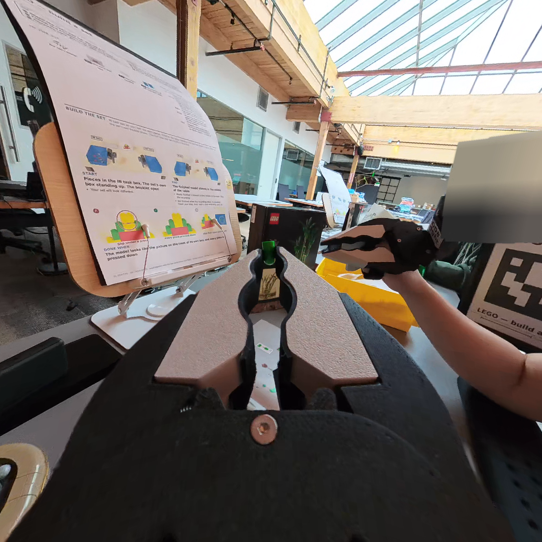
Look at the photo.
The scene depth at the wooden stand at pixel x=55, y=175 is 28 cm.
Taking depth into account, the wooden stand at pixel x=55, y=175 and the black set box at pixel x=287, y=231 are 40 cm apart.
Measured in 3D, the distance from the spot at pixel x=458, y=38 to the spot at pixel x=246, y=423 is 799 cm.
